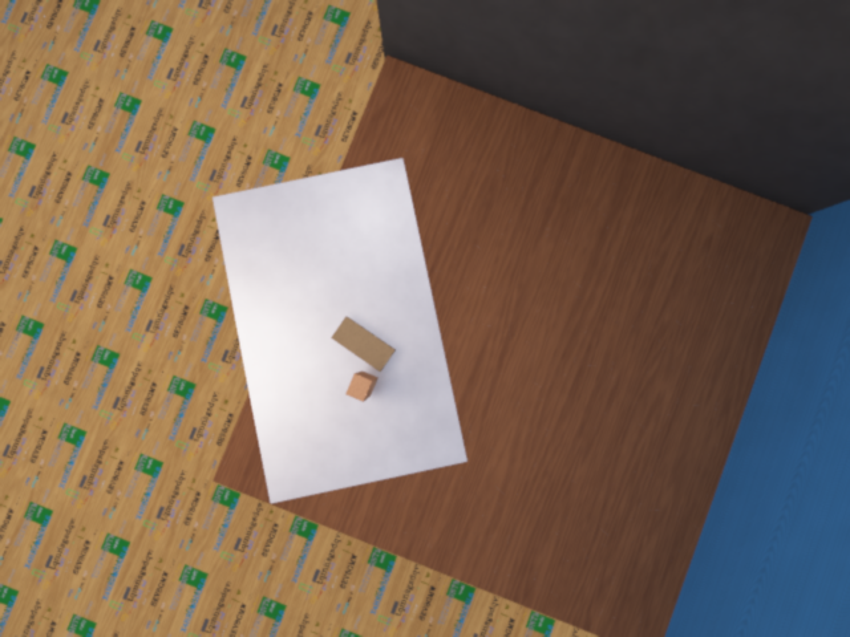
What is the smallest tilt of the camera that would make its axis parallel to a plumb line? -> Around 4 deg.
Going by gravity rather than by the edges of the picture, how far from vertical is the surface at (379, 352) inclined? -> Around 90 deg.
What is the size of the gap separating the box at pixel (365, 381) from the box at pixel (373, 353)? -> Around 0.011 m.
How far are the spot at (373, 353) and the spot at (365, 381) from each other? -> Around 0.097 m.
